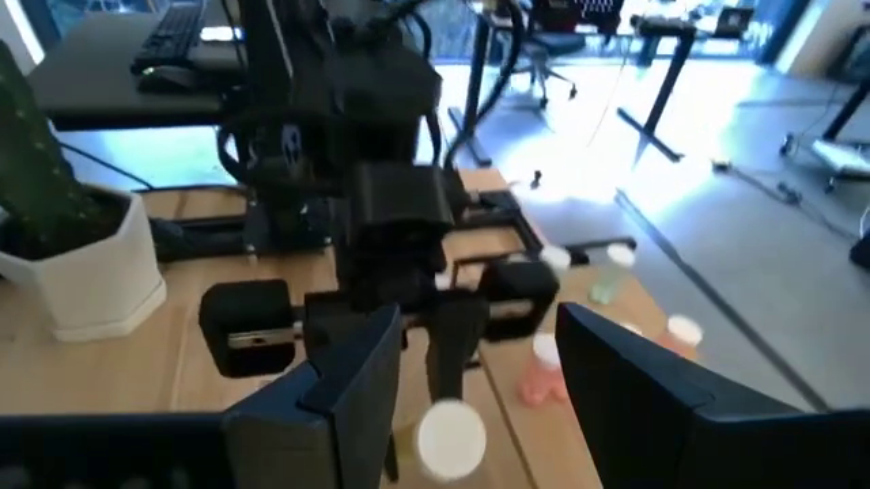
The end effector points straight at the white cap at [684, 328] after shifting 17.5 cm to the right and 12.3 cm down.
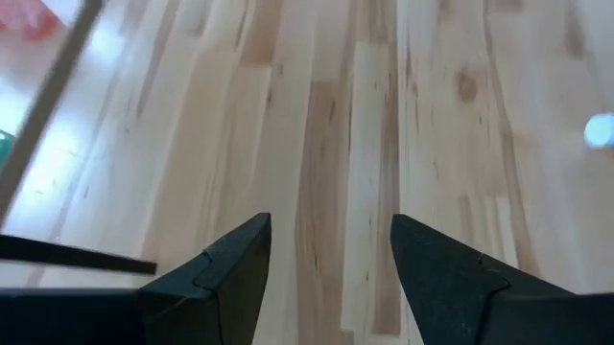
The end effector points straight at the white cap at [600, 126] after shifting 22.8 cm to the right and 0.7 cm up.
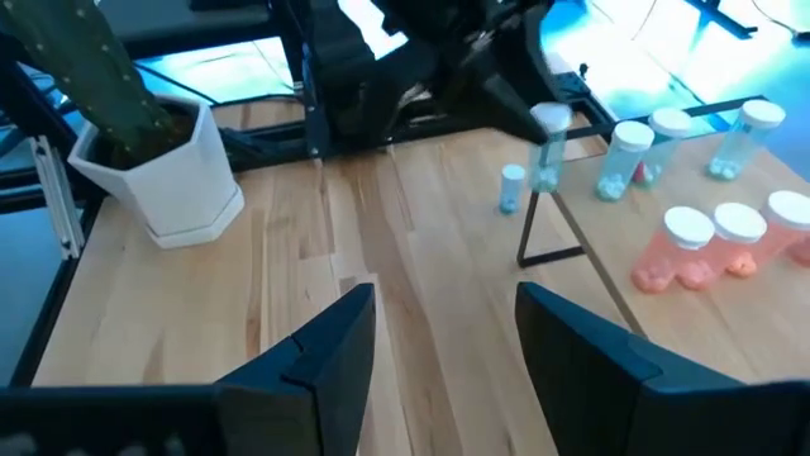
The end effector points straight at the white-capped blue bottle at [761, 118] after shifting 24.1 cm to the right and 2.7 cm up.
